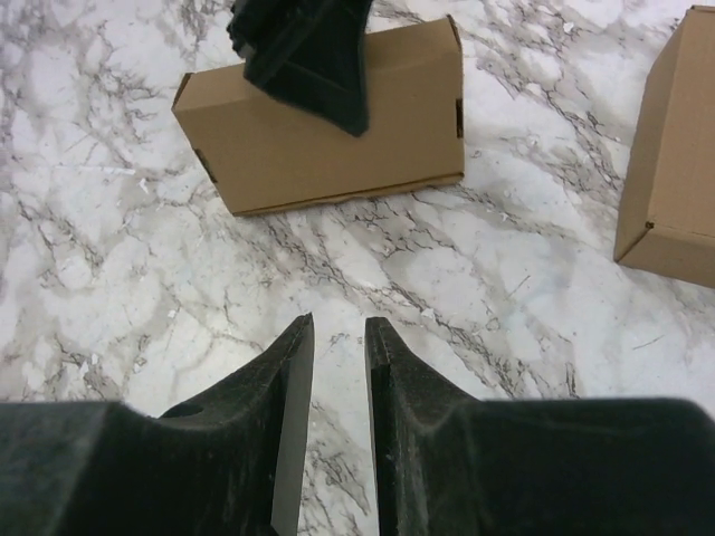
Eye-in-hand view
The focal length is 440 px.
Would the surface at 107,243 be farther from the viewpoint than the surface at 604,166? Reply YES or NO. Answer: YES
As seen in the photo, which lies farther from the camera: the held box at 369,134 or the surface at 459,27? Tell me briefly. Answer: It's the surface at 459,27.
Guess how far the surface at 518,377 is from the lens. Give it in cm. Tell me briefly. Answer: Somewhere near 27.8 cm.
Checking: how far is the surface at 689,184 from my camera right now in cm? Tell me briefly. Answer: About 25.2 cm.
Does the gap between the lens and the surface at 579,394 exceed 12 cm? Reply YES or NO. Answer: YES
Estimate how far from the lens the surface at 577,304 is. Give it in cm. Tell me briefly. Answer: 28.8 cm, roughly.
